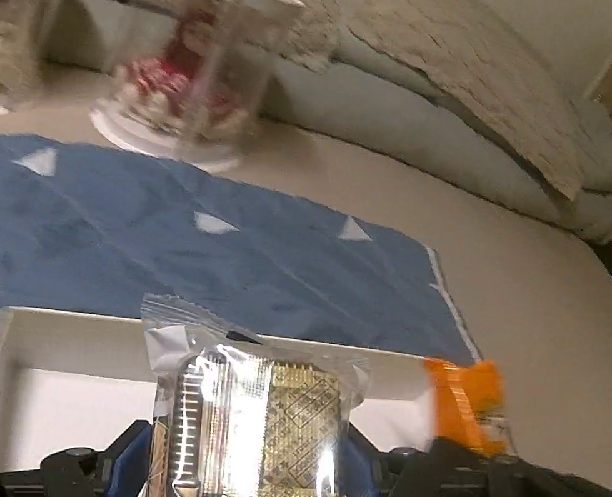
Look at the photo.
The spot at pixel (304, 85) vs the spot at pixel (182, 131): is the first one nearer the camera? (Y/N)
N
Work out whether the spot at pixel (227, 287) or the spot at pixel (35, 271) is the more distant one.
spot at pixel (227, 287)
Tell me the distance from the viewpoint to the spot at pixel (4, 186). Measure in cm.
32.2
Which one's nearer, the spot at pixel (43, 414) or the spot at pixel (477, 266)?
spot at pixel (43, 414)
